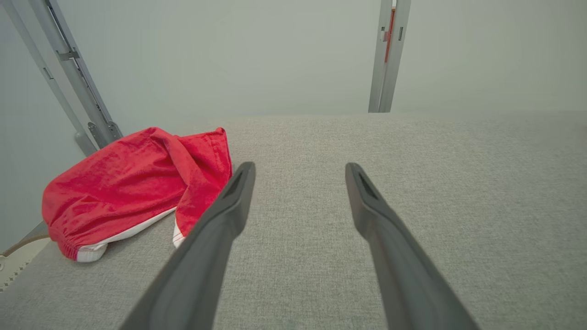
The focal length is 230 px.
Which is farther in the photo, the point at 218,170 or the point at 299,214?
the point at 218,170

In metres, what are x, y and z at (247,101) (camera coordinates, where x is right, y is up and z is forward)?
(-0.156, 0.198, 0.777)

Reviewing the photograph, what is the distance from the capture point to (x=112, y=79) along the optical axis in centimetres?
75.9

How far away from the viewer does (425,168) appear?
0.938 ft

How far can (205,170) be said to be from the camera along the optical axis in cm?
27.4

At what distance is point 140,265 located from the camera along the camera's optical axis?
0.683ft

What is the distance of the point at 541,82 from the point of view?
0.670 m

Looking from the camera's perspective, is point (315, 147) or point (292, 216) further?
point (315, 147)

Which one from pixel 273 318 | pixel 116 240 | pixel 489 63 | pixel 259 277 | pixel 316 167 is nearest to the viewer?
pixel 273 318

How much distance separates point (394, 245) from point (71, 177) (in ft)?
1.161

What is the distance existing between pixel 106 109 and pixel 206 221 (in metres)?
1.029

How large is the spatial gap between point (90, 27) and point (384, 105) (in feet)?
3.196

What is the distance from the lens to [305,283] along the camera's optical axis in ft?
0.611

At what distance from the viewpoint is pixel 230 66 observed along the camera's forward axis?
71.3 cm

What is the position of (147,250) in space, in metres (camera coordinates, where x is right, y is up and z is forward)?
(-0.145, -0.093, 0.220)

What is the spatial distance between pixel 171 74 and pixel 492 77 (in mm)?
1030

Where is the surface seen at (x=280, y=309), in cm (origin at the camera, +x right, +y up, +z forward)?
(-0.9, -11.8, 17.3)

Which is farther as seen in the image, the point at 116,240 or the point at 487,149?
the point at 487,149

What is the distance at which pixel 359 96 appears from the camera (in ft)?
2.436

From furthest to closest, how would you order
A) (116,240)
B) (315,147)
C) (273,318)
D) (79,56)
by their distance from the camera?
(79,56), (315,147), (116,240), (273,318)

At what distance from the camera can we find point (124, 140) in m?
0.274

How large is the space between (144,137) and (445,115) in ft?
1.667

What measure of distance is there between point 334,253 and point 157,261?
0.548ft
